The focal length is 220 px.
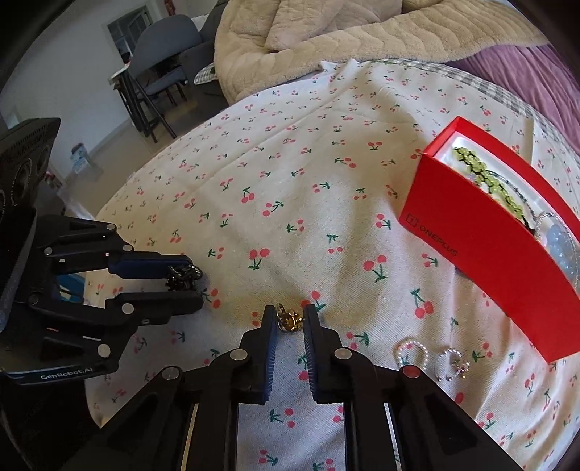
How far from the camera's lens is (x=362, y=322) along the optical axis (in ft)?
0.367

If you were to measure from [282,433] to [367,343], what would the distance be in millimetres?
67

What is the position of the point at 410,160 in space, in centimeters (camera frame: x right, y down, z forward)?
(10.0, -7.9, 15.5)

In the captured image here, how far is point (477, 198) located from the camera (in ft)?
0.255

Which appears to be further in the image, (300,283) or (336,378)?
(300,283)

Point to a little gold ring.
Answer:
[289,320]

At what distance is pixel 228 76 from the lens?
45.2 cm

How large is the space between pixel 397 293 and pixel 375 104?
0.243 meters

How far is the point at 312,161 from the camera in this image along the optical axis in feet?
0.619

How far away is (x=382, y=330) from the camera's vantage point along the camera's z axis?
4.25 inches

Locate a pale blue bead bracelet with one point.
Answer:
(559, 242)

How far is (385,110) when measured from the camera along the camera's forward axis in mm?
205

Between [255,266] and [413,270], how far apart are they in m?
0.099

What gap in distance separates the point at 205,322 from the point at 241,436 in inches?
2.93

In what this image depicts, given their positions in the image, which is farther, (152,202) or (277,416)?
(152,202)

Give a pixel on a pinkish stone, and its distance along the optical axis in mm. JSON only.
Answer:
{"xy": [452, 364], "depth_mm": 90}

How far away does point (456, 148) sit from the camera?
4.34 inches

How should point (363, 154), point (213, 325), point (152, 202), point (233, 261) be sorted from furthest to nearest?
point (152, 202) → point (363, 154) → point (233, 261) → point (213, 325)

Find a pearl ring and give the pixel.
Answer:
(412, 353)

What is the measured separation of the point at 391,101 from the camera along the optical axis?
198mm

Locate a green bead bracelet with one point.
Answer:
(486, 178)

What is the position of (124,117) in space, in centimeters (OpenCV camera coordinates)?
(-229.8, -190.1, 200.0)
